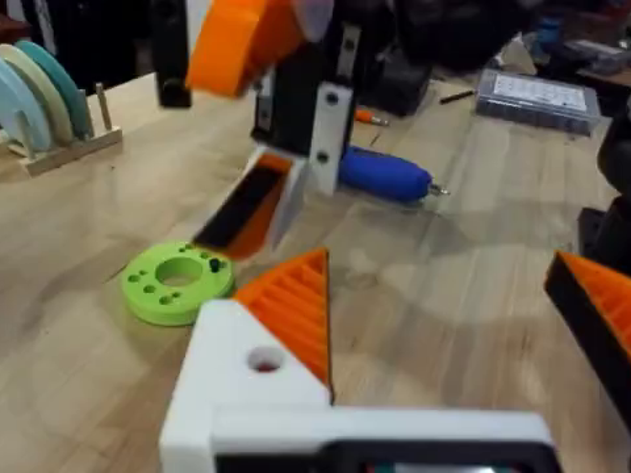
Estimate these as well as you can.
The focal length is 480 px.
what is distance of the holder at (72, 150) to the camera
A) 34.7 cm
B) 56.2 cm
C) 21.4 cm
B
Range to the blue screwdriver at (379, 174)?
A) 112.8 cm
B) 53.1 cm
B
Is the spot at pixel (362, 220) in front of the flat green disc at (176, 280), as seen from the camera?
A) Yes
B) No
B
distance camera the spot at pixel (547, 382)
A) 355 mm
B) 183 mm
A
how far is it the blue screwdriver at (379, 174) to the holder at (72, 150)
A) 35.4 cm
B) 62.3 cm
A
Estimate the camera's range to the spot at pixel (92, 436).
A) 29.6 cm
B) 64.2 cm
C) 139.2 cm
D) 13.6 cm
A
